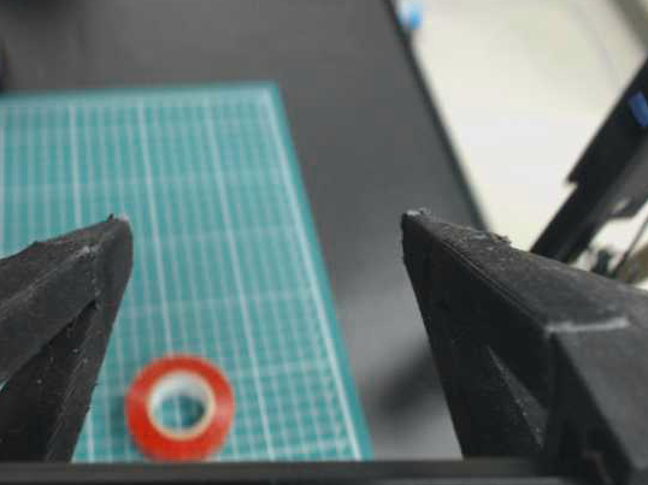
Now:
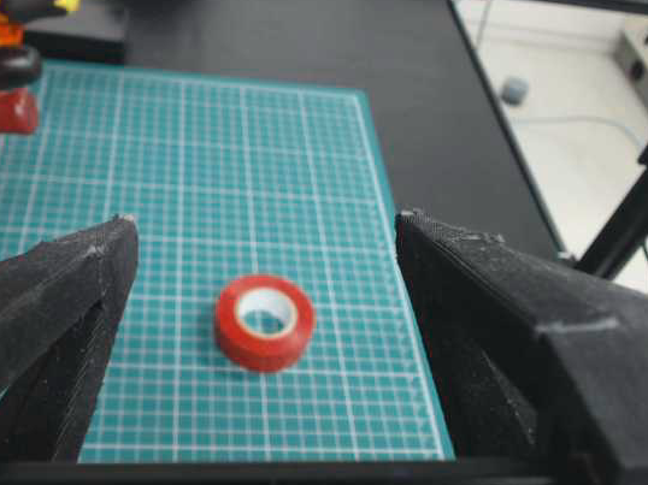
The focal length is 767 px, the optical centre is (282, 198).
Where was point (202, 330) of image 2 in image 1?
[117, 429]
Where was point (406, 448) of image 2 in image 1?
out of view
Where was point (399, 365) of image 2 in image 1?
[329, 432]
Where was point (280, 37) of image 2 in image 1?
[178, 25]
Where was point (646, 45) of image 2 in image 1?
out of view
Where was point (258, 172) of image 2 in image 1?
[164, 210]
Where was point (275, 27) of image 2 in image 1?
[172, 11]
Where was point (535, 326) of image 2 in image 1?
on the gripper
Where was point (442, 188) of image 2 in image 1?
[367, 196]
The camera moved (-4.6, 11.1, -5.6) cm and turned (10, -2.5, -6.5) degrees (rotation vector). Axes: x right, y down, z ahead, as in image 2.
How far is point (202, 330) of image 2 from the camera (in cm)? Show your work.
Match in image 1: (117, 429)
Lens distortion: small
Corrected for the turn = (117, 429) rotated by (-10, 2.5, 6.5) degrees = (107, 561)
Shift in y = 561 - 330 = 231 px
Pixels from centre = 561 - 198 = 363 px
Depth = (focal length * move down - pixels from centre * move ahead) / shift = (767 * 11.1 - 363 * (-5.6)) / 231 = (8513.7 - (-2032.8)) / 231 = 10546.5 / 231 = 45.7 cm
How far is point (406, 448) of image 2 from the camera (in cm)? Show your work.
Match in image 1: out of view, so can't triangulate
Depth by eye: about 43.1 cm
